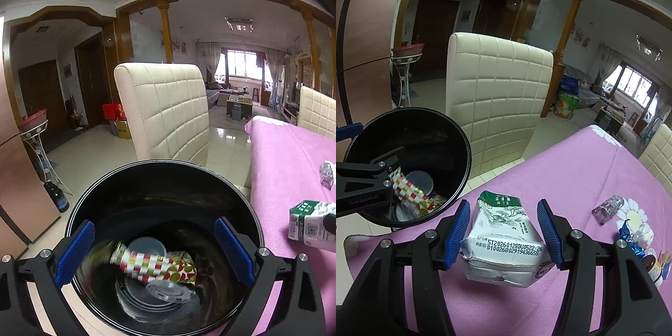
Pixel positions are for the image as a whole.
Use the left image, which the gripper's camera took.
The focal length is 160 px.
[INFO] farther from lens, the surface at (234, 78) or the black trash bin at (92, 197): the surface at (234, 78)
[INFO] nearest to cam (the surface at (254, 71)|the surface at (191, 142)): the surface at (191, 142)
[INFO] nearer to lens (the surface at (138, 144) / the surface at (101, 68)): the surface at (138, 144)
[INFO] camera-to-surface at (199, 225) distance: 25 cm
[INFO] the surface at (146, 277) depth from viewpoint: 23 cm
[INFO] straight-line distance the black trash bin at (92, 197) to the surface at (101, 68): 339 cm
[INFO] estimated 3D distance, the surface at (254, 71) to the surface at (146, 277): 620 cm
